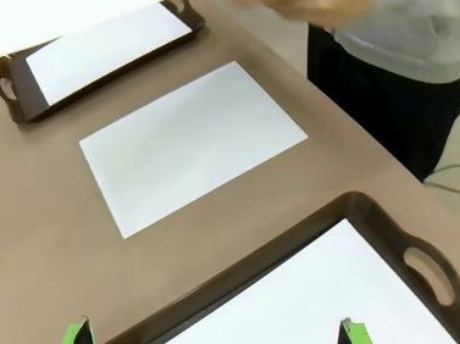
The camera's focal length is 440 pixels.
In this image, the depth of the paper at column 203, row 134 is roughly 0.654 meters.
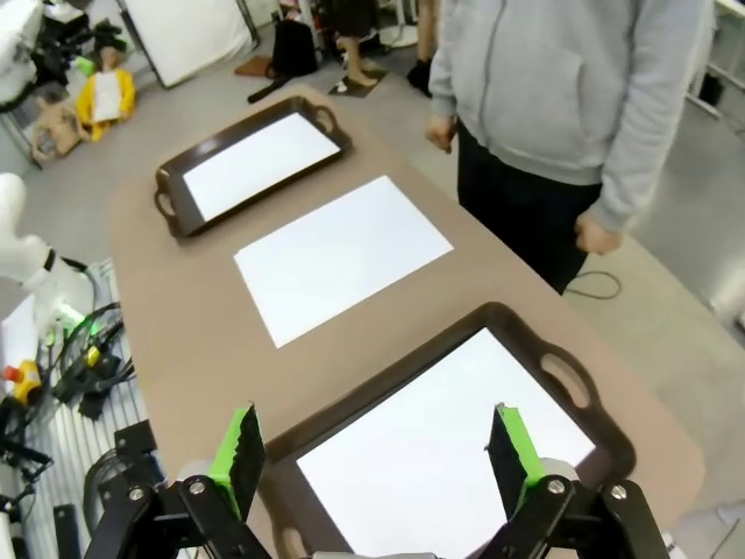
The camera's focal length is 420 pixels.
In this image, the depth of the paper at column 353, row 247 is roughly 0.665 meters.
